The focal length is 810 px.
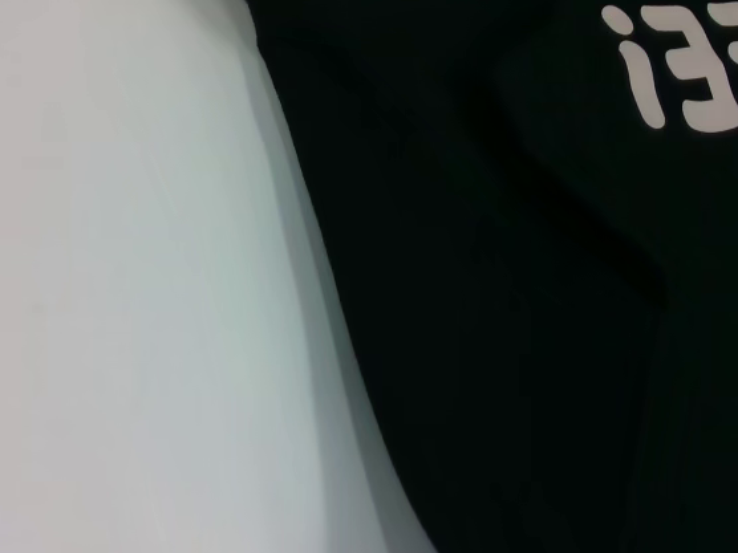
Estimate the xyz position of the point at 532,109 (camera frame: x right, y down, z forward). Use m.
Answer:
(0.049, -0.050, 0.244)

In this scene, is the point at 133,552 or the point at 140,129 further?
the point at 140,129

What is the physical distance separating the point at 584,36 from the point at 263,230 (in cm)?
14.0

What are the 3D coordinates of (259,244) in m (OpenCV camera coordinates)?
(-0.027, -0.008, 0.198)

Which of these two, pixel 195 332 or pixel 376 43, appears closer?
pixel 195 332

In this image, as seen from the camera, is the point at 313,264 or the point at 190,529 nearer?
the point at 190,529

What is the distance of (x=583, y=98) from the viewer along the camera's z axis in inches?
10.22

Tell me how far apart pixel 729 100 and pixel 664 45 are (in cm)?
3.1

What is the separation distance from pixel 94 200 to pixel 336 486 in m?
0.085

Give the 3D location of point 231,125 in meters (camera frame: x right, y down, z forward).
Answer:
(-0.035, -0.039, 0.207)

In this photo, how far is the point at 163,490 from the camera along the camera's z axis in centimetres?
16.8

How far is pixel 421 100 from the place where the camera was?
226mm

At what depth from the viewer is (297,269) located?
0.201m

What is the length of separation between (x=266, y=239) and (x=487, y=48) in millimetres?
99

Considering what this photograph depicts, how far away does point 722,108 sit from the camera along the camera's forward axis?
293mm

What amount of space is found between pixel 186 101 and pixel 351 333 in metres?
0.071

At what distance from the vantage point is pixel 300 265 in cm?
20.1

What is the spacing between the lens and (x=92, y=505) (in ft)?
0.529

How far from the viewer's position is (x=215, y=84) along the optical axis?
0.685 feet

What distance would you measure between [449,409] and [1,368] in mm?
102

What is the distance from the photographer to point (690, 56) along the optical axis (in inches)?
11.67
